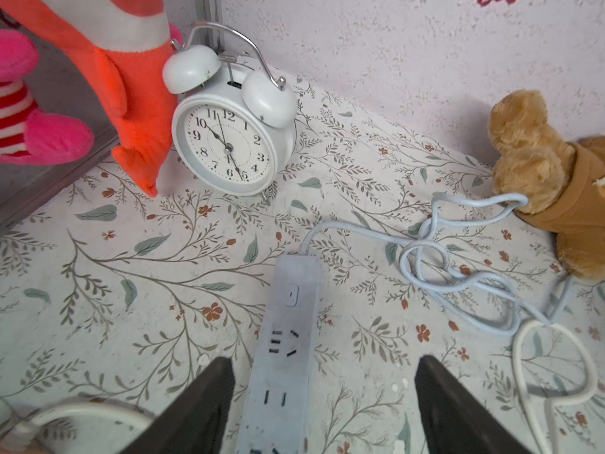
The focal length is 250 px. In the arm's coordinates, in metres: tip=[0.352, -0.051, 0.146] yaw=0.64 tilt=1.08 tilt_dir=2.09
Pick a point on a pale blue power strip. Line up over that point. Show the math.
Pale blue power strip: pixel (287, 333)
Spot straight below the gripper: (295, 389)
Offset right in the image ≈ -0.010 m
Offset up in the image ≈ 0.037 m
Image right, in the arm's axes = (cos(yaw), sin(yaw)) = (cos(0.64), sin(0.64)) = (0.802, 0.597)
Image up, in the arm's axes = (-sin(yaw), cos(yaw)) = (-0.597, 0.802)
Move = offset right · image right + offset up · image up = -0.010 · (0.802, 0.597) + 0.037 · (-0.597, 0.802) = (-0.030, 0.024) m
Target = tip + move = (0.352, -0.051) + (-0.030, 0.024) = (0.322, -0.027) m
Length of the move = √((-0.030)² + 0.024²) = 0.038 m
Already lined up (within 0.02 m)? 0.038 ≥ 0.02, so no
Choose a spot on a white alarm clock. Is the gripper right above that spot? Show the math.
White alarm clock: pixel (227, 149)
Spot straight below the gripper: (295, 389)
Offset right in the image ≈ -0.083 m
Offset up in the image ≈ 0.182 m
Image right, in the arm's axes = (cos(yaw), sin(yaw)) = (cos(0.64), sin(0.64)) = (0.802, 0.597)
Image up, in the arm's axes = (-sin(yaw), cos(yaw)) = (-0.597, 0.802)
Move = offset right · image right + offset up · image up = -0.083 · (0.802, 0.597) + 0.182 · (-0.597, 0.802) = (-0.175, 0.096) m
Target = tip + move = (0.352, -0.051) + (-0.175, 0.096) = (0.177, 0.045) m
Length of the move = √((-0.175)² + 0.096²) = 0.200 m
Lined up (within 0.02 m)? 0.200 ≥ 0.02, so no
